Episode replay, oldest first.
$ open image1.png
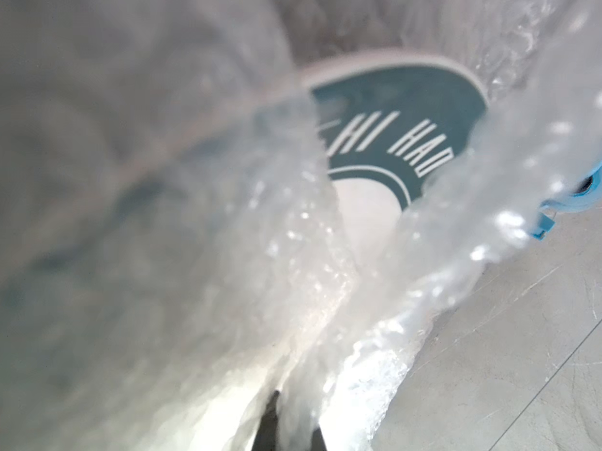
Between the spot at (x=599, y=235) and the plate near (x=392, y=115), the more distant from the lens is the spot at (x=599, y=235).
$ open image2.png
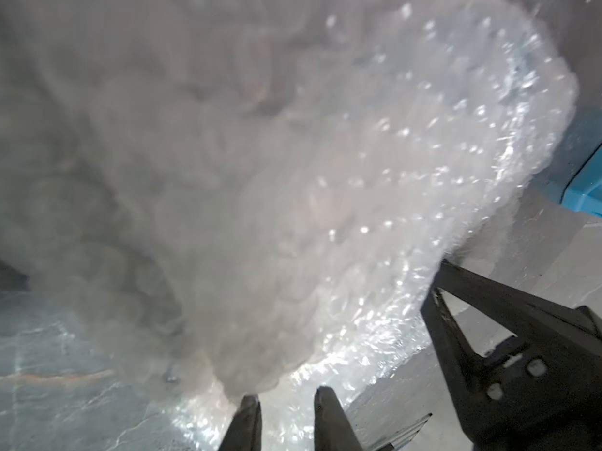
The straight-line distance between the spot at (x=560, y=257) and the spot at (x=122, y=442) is 81 cm.
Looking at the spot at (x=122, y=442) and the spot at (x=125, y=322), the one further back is the spot at (x=122, y=442).
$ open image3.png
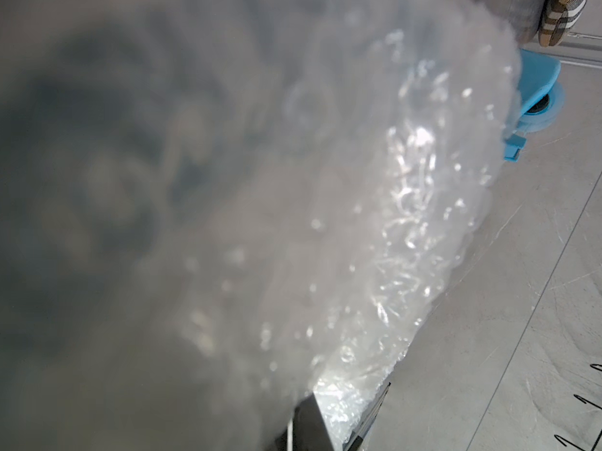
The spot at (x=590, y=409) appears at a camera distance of 61 cm.
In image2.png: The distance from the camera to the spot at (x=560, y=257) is 67 cm.
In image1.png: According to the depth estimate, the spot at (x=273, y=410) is 9 cm from the camera.
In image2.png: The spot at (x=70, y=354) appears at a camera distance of 9 cm.
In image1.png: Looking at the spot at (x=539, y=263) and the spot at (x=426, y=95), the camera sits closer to the spot at (x=426, y=95).
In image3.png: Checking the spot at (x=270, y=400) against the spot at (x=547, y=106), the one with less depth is the spot at (x=270, y=400).
